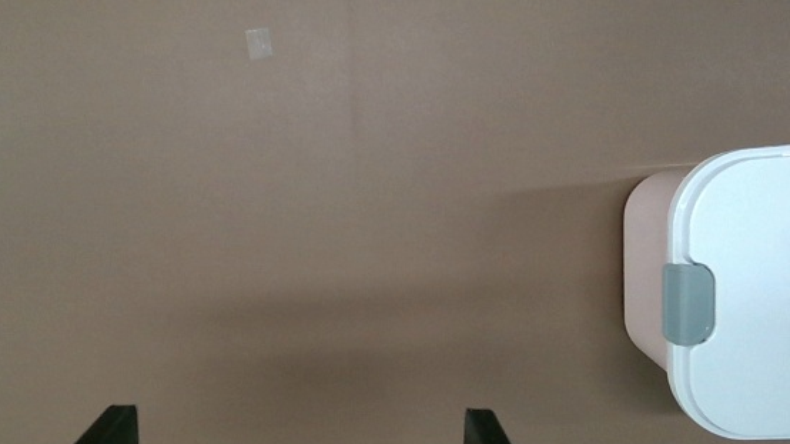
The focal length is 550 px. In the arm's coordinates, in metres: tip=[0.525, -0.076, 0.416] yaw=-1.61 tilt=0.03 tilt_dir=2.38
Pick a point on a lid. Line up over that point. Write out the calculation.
Lid: pixel (725, 301)
Where the gripper would land: (337, 225)
Gap right in the image ≈ 0.308 m
Gap up in the image ≈ -0.045 m
Image right, in the arm's axes = (cos(yaw), sin(yaw)) = (cos(-1.61), sin(-1.61)) = (-0.039, -0.999)
Image up, in the arm's axes = (-sin(yaw), cos(yaw)) = (0.999, -0.039)
Move = gap right * image right + gap up * image up = 0.308 * (-0.039, -0.999) + (-0.045) * (0.999, -0.039) = (-0.057, -0.306) m
New position = tip + move = (0.525, -0.076) + (-0.057, -0.306) = (0.468, -0.382) m
Length of the move = sqrt((-0.057)^2 + (-0.306)^2) = 0.311 m
Lined up already (within 0.02 m)? 0.311 >= 0.02, so no
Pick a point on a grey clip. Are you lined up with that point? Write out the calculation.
Grey clip: pixel (686, 283)
Where the gripper would land: (337, 225)
Gap right in the image ≈ 0.277 m
Gap up in the image ≈ -0.029 m
Image right, in the arm's axes = (cos(yaw), sin(yaw)) = (cos(-1.61), sin(-1.61)) = (-0.039, -0.999)
Image up, in the arm's axes = (-sin(yaw), cos(yaw)) = (0.999, -0.039)
Move = gap right * image right + gap up * image up = 0.277 * (-0.039, -0.999) + (-0.029) * (0.999, -0.039) = (-0.040, -0.276) m
New position = tip + move = (0.525, -0.076) + (-0.040, -0.276) = (0.485, -0.352) m
Length of the move = sqrt((-0.040)^2 + (-0.276)^2) = 0.279 m
Lined up (within 0.02 m)? 0.279 >= 0.02, so no
